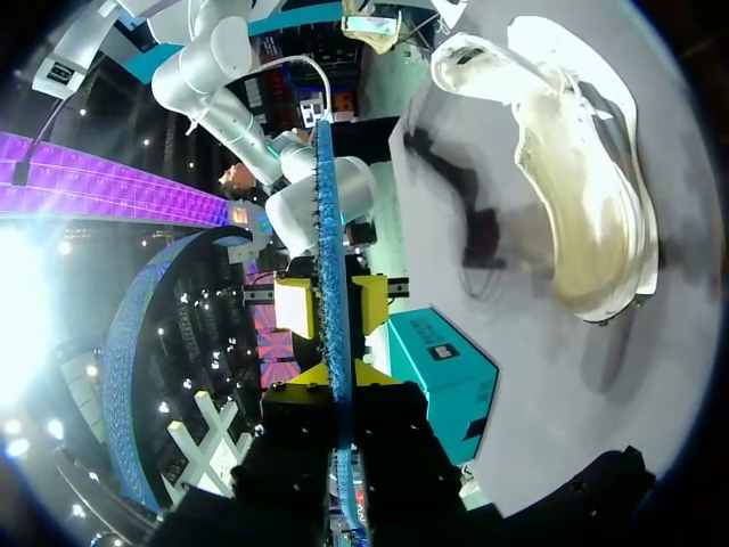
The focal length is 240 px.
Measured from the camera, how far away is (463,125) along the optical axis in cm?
34.8

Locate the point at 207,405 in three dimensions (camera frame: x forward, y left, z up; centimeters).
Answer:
(388.4, 318.0, -284.1)

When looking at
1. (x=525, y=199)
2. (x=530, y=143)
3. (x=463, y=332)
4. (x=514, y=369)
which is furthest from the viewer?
(x=463, y=332)

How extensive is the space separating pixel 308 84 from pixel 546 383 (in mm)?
5805

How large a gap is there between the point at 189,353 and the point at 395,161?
18.180ft

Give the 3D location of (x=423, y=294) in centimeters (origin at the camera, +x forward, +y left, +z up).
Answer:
(77.0, -22.0, -7.1)

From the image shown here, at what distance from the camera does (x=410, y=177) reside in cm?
69.7

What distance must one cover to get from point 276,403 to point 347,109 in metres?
6.27

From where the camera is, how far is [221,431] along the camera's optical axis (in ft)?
12.78

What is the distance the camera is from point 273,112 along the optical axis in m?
5.08

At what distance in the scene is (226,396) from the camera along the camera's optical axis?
4.90m

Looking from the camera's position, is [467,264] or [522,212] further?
[467,264]

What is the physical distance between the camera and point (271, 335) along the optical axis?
641.3cm

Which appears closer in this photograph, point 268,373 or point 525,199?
point 525,199

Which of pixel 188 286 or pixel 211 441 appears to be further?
pixel 188 286

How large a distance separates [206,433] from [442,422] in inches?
230.45

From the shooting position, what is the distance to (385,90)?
277.9cm

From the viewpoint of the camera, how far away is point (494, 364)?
0.37 meters

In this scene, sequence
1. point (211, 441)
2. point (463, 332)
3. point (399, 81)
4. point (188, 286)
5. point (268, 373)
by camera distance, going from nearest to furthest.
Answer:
1. point (463, 332)
2. point (399, 81)
3. point (211, 441)
4. point (188, 286)
5. point (268, 373)

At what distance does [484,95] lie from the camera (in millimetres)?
125

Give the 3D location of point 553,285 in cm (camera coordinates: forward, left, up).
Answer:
(22.4, -24.3, -1.6)

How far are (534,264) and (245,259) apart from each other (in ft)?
22.69

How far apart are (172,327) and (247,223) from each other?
3.52 meters
